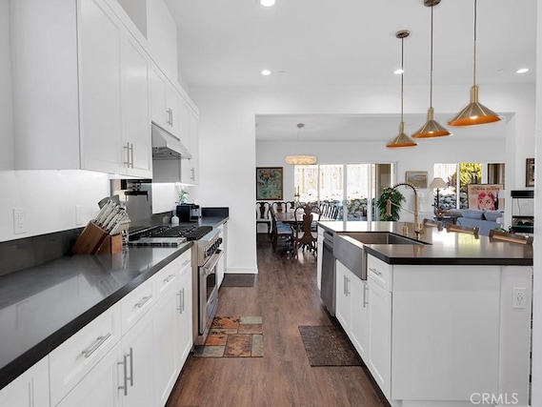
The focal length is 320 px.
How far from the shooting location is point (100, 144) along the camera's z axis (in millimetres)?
1520

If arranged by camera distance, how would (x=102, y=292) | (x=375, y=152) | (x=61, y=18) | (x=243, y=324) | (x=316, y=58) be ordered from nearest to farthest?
(x=102, y=292) < (x=61, y=18) < (x=243, y=324) < (x=316, y=58) < (x=375, y=152)

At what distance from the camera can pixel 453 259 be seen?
5.81 ft

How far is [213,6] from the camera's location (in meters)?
2.87

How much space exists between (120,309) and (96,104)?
0.95 meters

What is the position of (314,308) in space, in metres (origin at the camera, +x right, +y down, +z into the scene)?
(0.47, 1.13, 3.50)

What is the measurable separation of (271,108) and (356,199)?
5332mm

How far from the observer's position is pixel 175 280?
1.96 m

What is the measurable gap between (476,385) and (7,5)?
2.90 m

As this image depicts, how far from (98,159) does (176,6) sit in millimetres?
2058

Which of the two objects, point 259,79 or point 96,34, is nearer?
point 96,34

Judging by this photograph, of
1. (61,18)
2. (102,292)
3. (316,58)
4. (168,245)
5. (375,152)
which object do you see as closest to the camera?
(102,292)

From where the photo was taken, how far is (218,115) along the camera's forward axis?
4.90 meters

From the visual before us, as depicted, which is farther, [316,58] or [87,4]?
[316,58]

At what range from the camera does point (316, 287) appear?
14.0 feet

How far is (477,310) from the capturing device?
5.85ft

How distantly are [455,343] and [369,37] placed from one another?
3083mm

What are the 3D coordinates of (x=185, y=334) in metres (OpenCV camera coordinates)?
(-0.59, 0.89, 2.19)

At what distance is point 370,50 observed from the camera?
3.82 m

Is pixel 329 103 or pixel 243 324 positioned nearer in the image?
pixel 243 324

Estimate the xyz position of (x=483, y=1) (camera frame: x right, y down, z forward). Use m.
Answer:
(1.84, -1.76, 2.89)

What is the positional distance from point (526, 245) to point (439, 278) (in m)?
0.90

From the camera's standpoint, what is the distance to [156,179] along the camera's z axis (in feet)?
10.5
